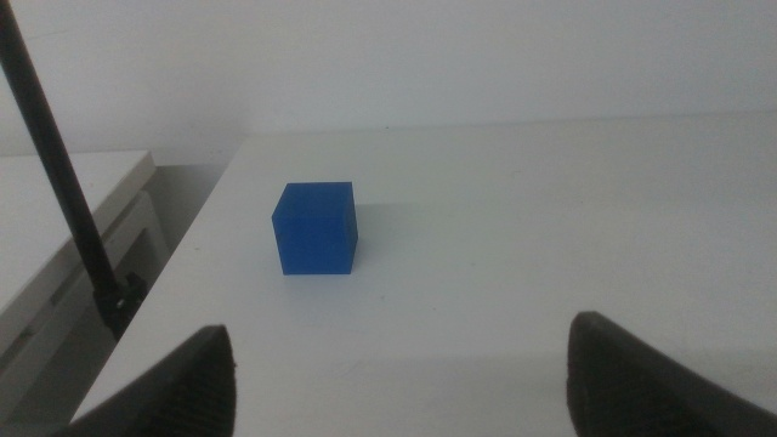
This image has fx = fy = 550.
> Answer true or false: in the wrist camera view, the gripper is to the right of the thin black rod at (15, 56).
true
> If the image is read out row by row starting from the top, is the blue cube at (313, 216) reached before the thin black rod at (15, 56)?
no
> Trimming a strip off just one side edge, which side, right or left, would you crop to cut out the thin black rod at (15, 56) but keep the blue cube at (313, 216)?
left
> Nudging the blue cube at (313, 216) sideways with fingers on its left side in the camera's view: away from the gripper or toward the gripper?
toward the gripper
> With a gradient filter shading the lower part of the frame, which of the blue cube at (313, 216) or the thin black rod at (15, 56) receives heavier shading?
the blue cube
